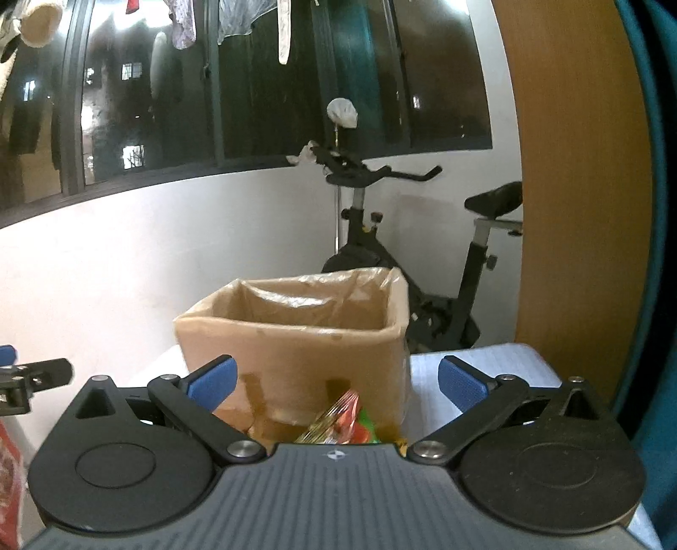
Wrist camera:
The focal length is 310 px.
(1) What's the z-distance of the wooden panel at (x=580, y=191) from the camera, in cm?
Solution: 47.2 centimetres.
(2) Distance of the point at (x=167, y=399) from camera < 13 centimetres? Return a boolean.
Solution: True
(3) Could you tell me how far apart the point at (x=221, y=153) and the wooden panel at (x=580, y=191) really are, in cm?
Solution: 144.5 centimetres.
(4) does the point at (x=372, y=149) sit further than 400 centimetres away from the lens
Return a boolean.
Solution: False
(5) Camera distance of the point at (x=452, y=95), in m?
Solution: 1.186 metres.
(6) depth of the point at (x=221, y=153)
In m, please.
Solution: 1.378 metres.
